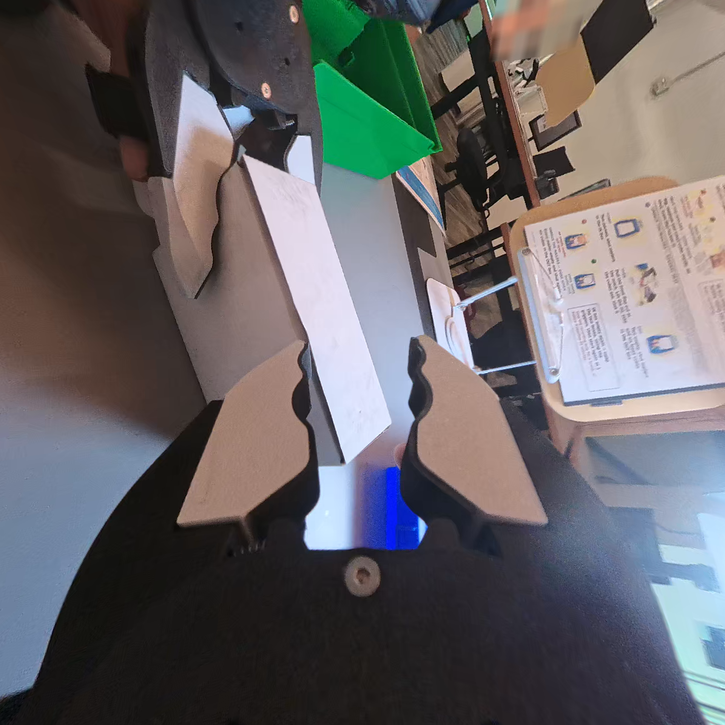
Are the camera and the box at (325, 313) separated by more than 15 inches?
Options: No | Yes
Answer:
No
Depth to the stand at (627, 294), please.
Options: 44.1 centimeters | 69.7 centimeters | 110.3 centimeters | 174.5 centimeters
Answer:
44.1 centimeters
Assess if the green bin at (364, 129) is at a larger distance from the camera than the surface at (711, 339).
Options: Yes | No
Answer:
No
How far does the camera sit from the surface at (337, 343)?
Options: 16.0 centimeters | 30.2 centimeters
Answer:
16.0 centimeters
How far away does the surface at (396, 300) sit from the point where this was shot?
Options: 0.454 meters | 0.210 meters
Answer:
0.454 meters
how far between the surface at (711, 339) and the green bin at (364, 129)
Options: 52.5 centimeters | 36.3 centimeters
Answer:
52.5 centimeters
